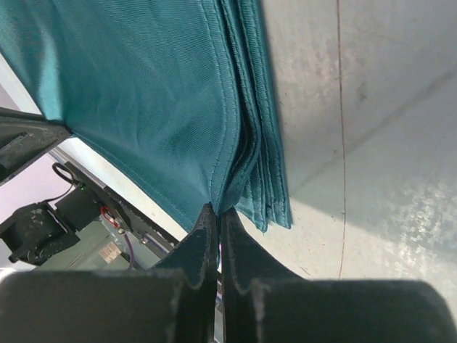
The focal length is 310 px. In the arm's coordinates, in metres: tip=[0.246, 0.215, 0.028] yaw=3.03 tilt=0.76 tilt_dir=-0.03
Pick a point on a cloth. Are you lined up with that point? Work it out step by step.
Cloth: pixel (144, 70)
Spot straight below the gripper: (239, 191)
Error right in the image ≈ -0.064 m
Error up in the image ≈ 0.038 m
Image right, in the arm's axes = (cos(yaw), sin(yaw)) = (cos(3.03), sin(3.03)) = (-0.994, 0.111)
Image up, in the arm's axes = (-sin(yaw), cos(yaw)) = (-0.111, -0.994)
Move = error right × image right + error up × image up = -0.064 × (-0.994, 0.111) + 0.038 × (-0.111, -0.994) = (0.059, -0.045) m
New position = tip + move = (0.246, 0.215) + (0.059, -0.045) = (0.305, 0.170) m
Length of the move = √(0.059² + (-0.045)²) = 0.074 m
Lined up (within 0.02 m)? 0.074 ≥ 0.02, so no
